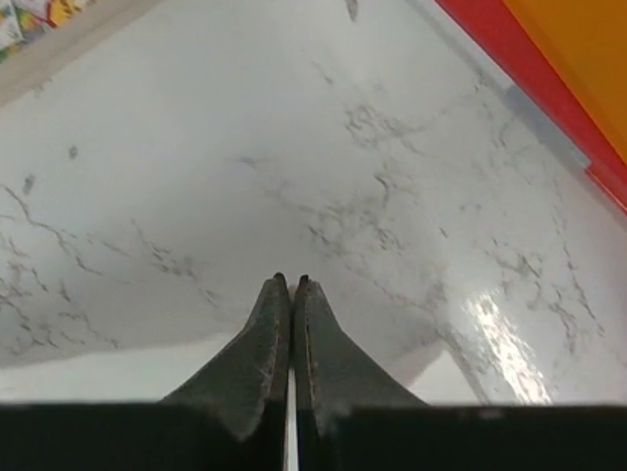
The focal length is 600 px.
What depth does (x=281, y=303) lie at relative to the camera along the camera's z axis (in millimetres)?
128

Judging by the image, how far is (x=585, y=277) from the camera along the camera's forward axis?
244mm

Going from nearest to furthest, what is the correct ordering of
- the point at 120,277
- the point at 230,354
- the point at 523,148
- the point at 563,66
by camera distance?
the point at 230,354, the point at 563,66, the point at 523,148, the point at 120,277

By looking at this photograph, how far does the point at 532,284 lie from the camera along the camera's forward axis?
24.7 centimetres

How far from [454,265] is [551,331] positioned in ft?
0.16

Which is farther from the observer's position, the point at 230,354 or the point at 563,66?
the point at 563,66

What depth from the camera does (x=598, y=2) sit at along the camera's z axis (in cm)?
22.3

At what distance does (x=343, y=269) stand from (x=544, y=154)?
0.10 meters

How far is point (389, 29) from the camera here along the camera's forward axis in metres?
0.25

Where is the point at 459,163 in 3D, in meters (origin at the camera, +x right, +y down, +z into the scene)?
(0.061, -0.030, 0.249)

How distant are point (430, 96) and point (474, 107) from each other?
1.9 cm

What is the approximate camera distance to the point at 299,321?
11.8 centimetres

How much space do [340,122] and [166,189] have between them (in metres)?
0.08

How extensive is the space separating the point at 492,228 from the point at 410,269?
0.124 ft

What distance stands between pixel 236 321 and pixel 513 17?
0.17 metres

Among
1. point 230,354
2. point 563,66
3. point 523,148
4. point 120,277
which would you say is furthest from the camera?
point 120,277

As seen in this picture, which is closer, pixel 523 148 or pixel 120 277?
pixel 523 148

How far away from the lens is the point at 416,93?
9.86 inches

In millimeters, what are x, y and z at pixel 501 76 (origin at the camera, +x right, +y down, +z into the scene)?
(73, -62, 229)

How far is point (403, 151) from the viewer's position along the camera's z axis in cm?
25.2

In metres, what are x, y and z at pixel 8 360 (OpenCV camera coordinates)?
(-0.143, 0.059, 0.276)

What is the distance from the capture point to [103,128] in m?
0.27

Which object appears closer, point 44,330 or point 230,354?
point 230,354
